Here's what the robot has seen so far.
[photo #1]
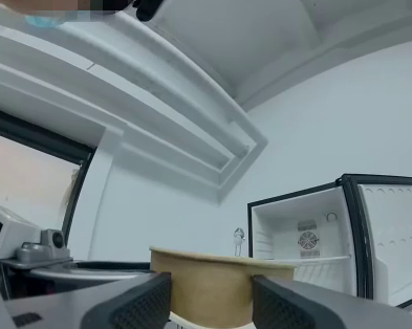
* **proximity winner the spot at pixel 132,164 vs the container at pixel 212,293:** the container at pixel 212,293
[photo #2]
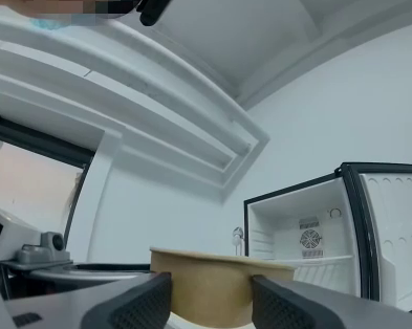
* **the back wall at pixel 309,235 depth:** 55.9 cm
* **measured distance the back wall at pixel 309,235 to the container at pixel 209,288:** 69.5 cm
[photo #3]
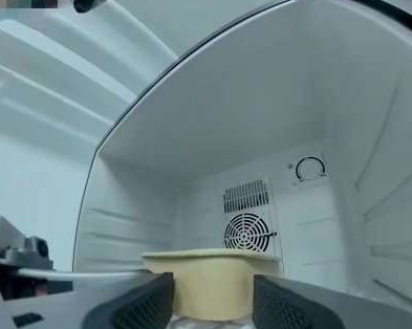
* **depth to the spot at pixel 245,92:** 18.3 cm
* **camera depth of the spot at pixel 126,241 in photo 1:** 74.4 cm
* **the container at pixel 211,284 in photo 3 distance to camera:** 7.6 cm
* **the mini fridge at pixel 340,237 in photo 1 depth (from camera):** 49.9 cm
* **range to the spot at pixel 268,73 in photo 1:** 175.2 cm
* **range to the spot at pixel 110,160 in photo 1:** 83.2 cm
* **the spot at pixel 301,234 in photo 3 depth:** 19.2 cm
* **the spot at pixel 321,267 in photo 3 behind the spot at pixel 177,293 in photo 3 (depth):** 7.3 cm
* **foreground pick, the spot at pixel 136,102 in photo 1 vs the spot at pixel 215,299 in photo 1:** the spot at pixel 215,299 in photo 1
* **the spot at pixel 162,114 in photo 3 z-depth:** 21.3 cm
